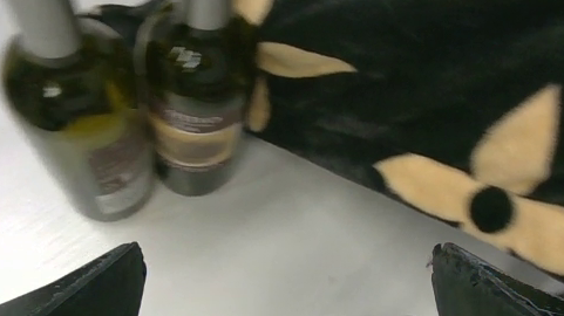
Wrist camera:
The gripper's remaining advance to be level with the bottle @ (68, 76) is 0.13 m.
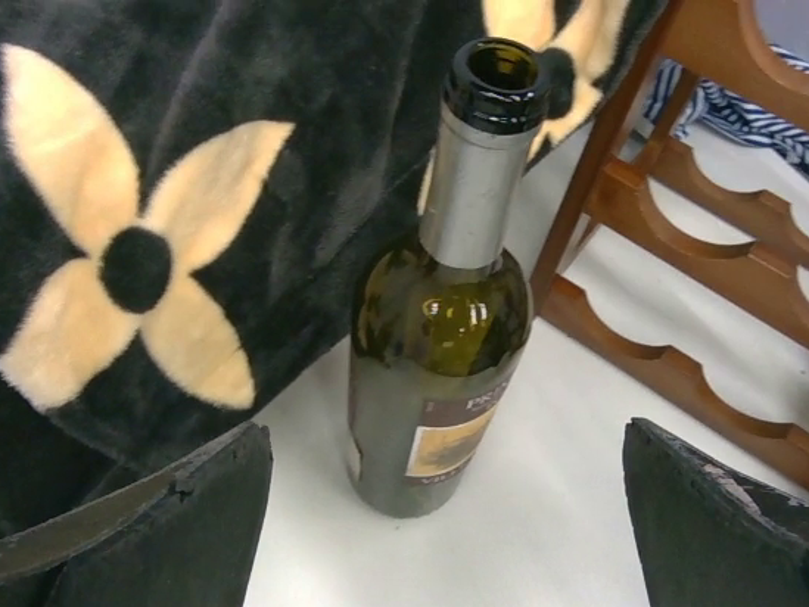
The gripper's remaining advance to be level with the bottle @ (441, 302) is 0.08 m.
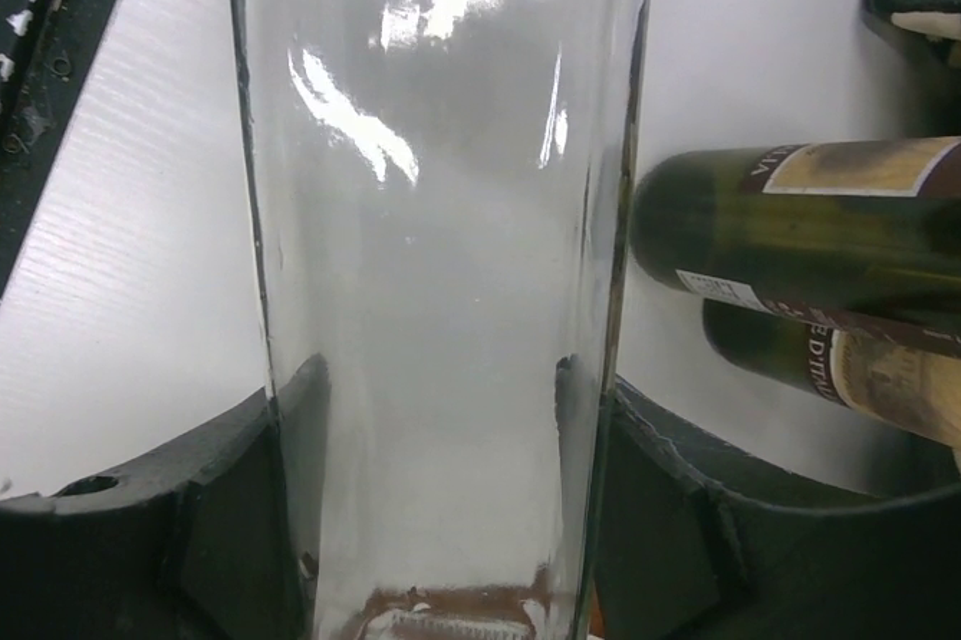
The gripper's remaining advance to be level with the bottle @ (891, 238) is 0.06 m.
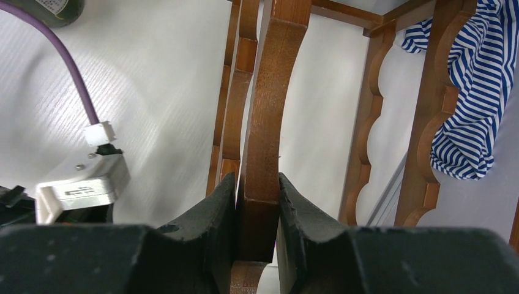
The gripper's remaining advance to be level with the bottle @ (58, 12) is 0.20 m.
